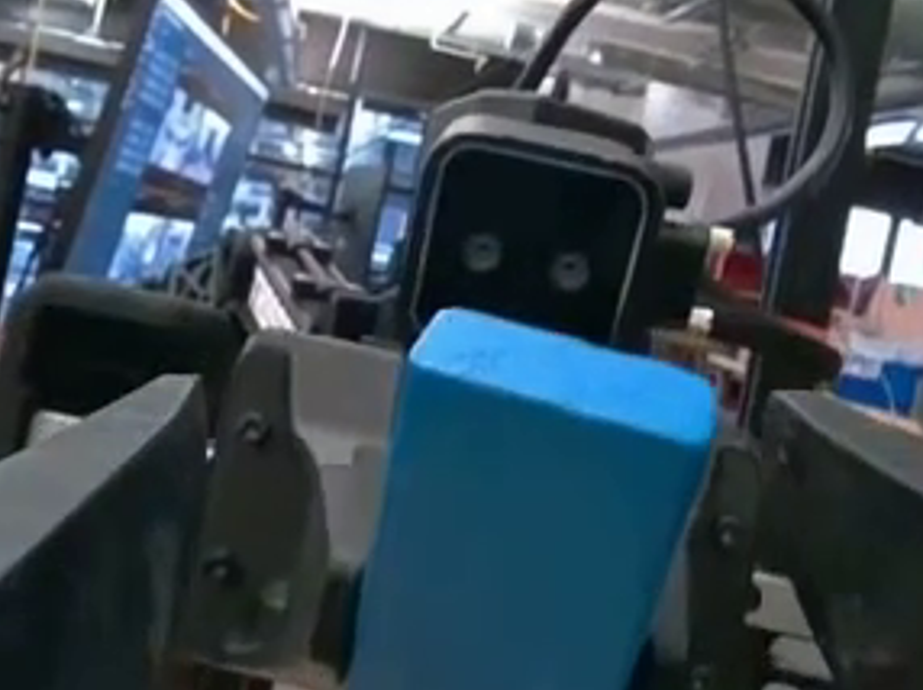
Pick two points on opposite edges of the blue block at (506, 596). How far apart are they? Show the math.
True size ≈ 2.8 cm
Edges: (374, 561), (648, 634)
Apparent size = sqrt((648 - 374)^2 + (634 - 561)^2) = 284 px
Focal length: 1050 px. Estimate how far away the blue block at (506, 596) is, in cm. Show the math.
Distance = focal length * true size / apparent size = 1050 * 2.8 / 284 = 10.4 cm
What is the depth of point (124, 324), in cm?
19.4
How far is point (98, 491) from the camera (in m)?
0.08
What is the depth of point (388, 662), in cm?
11.0
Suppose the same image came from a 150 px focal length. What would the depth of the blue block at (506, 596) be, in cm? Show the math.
Distance = focal length * true size / apparent size = 150 * 2.8 / 284 = 1.5 cm
